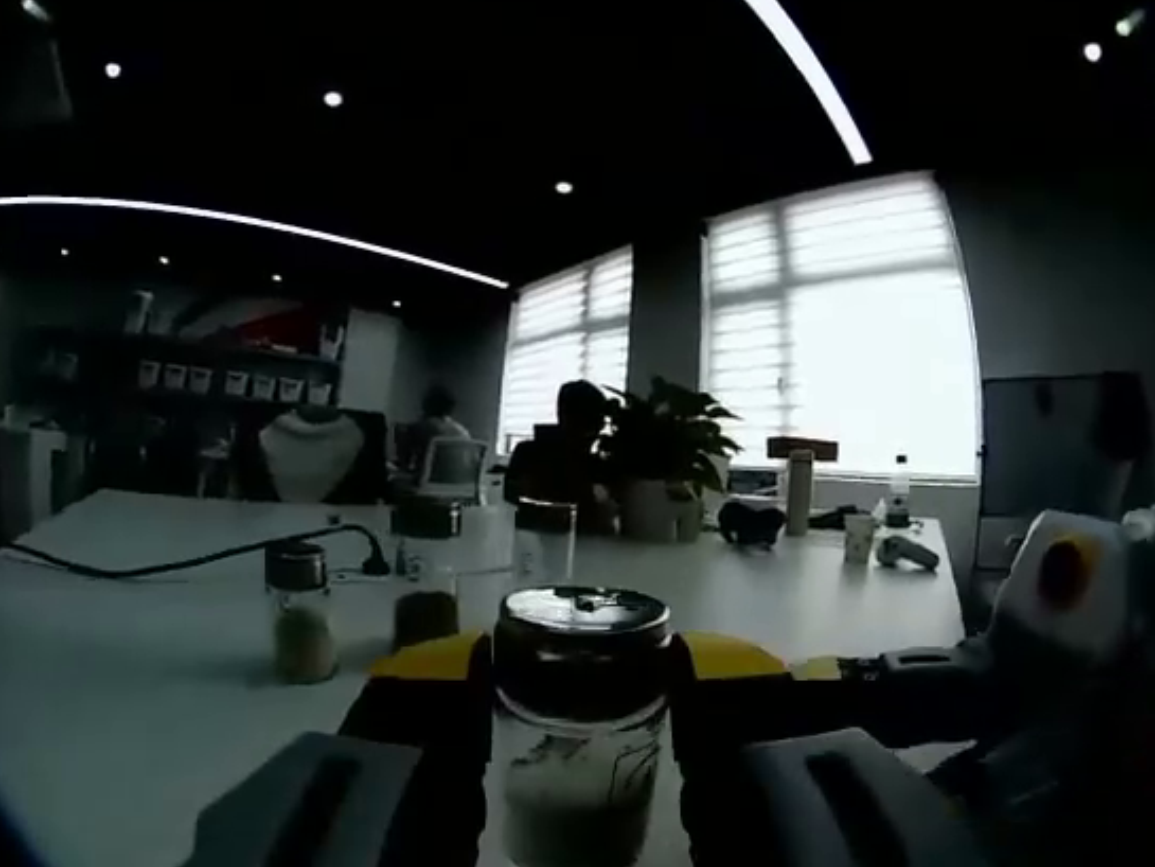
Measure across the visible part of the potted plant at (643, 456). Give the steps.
True size ≈ 29.3 cm
Edges: (601, 446), (718, 475)
Size in the image = √((718 − 601)² + (475 − 446)²) = 121 px
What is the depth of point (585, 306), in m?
3.69
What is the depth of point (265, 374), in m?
3.82
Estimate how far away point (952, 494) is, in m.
1.59
